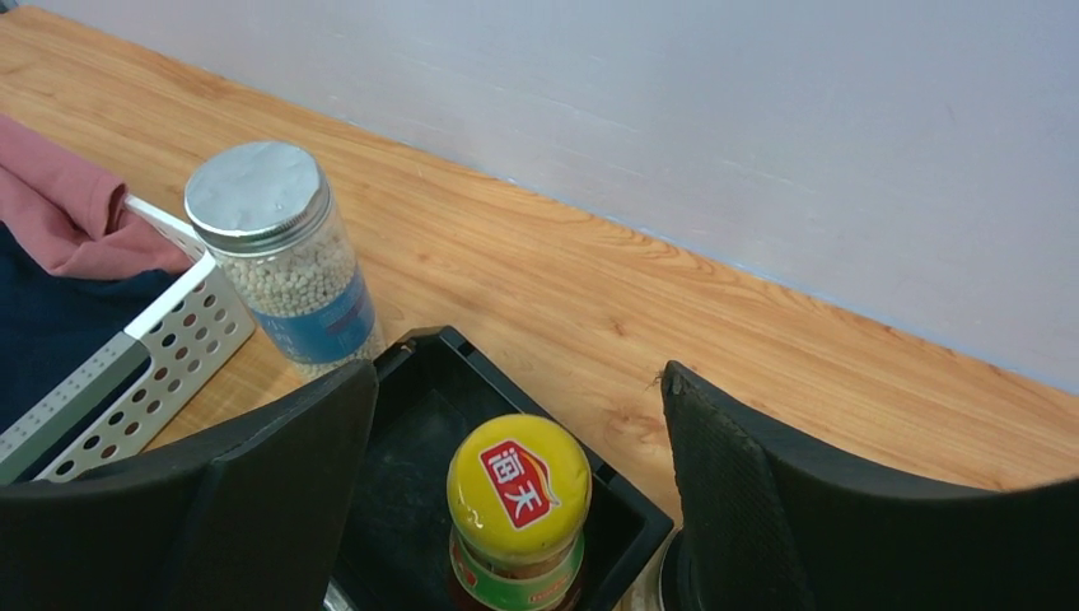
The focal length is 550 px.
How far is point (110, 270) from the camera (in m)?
0.295
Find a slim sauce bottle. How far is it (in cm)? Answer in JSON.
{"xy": [518, 483], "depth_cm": 12.2}
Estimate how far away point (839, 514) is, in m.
0.059
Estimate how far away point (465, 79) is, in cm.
39.1
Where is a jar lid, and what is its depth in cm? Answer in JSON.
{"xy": [256, 191], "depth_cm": 22.9}
